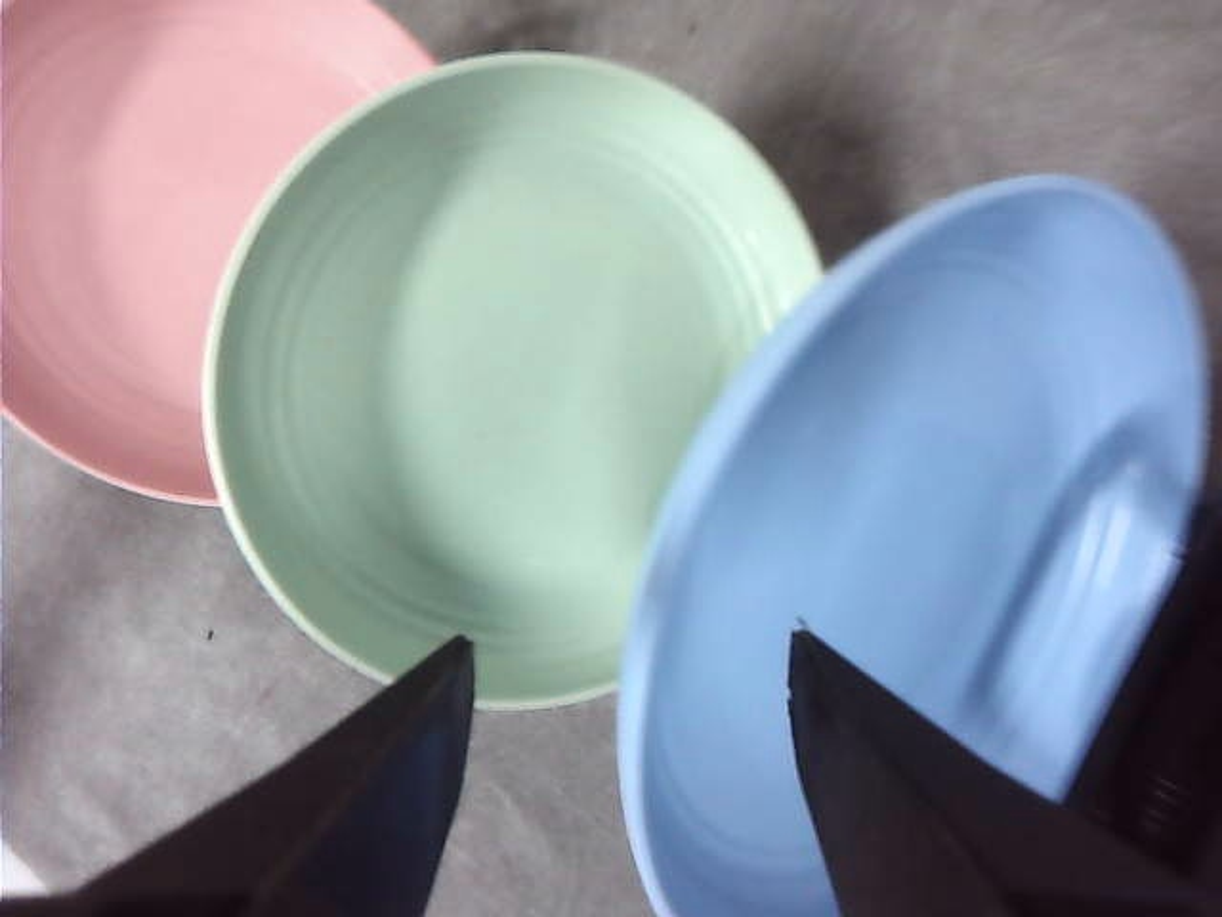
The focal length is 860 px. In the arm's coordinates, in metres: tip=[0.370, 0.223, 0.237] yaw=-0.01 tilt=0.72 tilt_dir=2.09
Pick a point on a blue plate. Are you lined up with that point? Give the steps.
Blue plate: at (917, 518)
Spot straight below the gripper: (670, 663)
Offset right in the image ≈ 0.032 m
Offset up in the image ≈ 0.036 m
Image right, in the arm's axes = (cos(yaw), sin(yaw)) = (cos(-0.01), sin(-0.01)) = (1.000, -0.010)
Image up, in the arm's axes = (-sin(yaw), cos(yaw)) = (0.010, 1.000)
Move = offset right × image right + offset up × image up = 0.032 × (1.000, -0.010) + 0.036 × (0.010, 1.000) = (0.032, 0.036) m
Target = tip + move = (0.370, 0.223) + (0.032, 0.036) = (0.402, 0.259) m
Length of the move = √(0.032² + 0.036²) = 0.048 m
Lined up (within 0.02 m)? 0.048 ≥ 0.02, so no
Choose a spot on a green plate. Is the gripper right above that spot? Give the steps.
Green plate: at (499, 365)
Spot straight below the gripper: (670, 663)
Offset right in the image ≈ -0.092 m
Offset up in the image ≈ 0.091 m
Image right, in the arm's axes = (cos(yaw), sin(yaw)) = (cos(-0.01), sin(-0.01)) = (1.000, -0.010)
Image up, in the arm's axes = (-sin(yaw), cos(yaw)) = (0.010, 1.000)
Move = offset right × image right + offset up × image up = -0.092 × (1.000, -0.010) + 0.091 × (0.010, 1.000) = (-0.091, 0.092) m
Target = tip + move = (0.370, 0.223) + (-0.091, 0.092) = (0.279, 0.315) m
Length of the move = √((-0.091)² + 0.092²) = 0.129 m
Lined up (within 0.02 m)? 0.129 ≥ 0.02, so no
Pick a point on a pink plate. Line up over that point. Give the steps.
Pink plate: at (115, 230)
Spot straight below the gripper: (670, 663)
Offset right in the image ≈ -0.238 m
Offset up in the image ≈ 0.151 m
Image right, in the arm's axes = (cos(yaw), sin(yaw)) = (cos(-0.01), sin(-0.01)) = (1.000, -0.010)
Image up, in the arm's axes = (-sin(yaw), cos(yaw)) = (0.010, 1.000)
Move = offset right × image right + offset up × image up = -0.238 × (1.000, -0.010) + 0.151 × (0.010, 1.000) = (-0.236, 0.153) m
Target = tip + move = (0.370, 0.223) + (-0.236, 0.153) = (0.134, 0.376) m
Length of the move = √((-0.236)² + 0.153²) = 0.281 m
Lined up already (within 0.02 m)? 0.281 ≥ 0.02, so no
